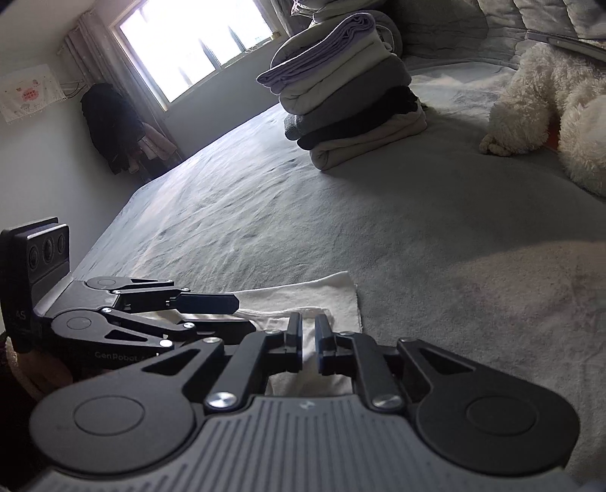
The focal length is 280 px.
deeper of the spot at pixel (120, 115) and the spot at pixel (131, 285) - the spot at pixel (120, 115)
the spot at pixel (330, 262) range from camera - 0.251 meters
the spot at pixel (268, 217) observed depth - 0.389 meters
